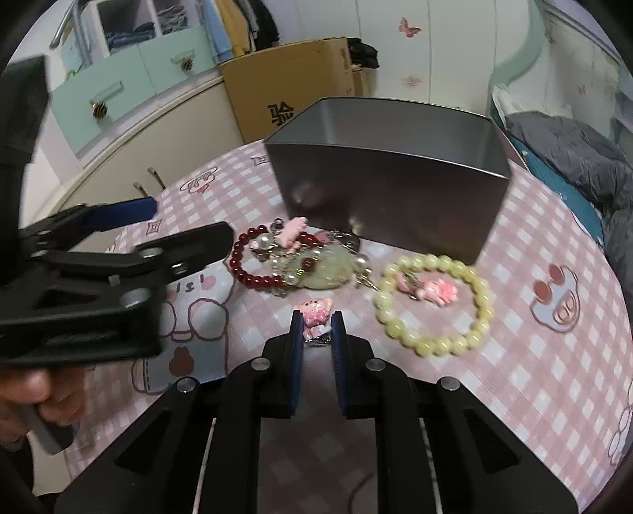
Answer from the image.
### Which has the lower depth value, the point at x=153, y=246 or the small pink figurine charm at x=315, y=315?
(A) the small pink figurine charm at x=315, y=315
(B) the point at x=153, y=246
B

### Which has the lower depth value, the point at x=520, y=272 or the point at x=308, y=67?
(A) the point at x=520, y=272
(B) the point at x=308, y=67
A

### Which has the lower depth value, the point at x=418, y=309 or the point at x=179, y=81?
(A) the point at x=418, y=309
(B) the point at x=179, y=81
A

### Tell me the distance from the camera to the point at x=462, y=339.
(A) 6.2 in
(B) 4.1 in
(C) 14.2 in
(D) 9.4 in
B

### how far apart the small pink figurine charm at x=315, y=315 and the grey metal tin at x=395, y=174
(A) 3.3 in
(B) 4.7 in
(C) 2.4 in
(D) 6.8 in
A

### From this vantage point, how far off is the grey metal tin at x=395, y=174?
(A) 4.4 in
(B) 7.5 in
A

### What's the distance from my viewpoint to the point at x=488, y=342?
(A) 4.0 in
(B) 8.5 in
A

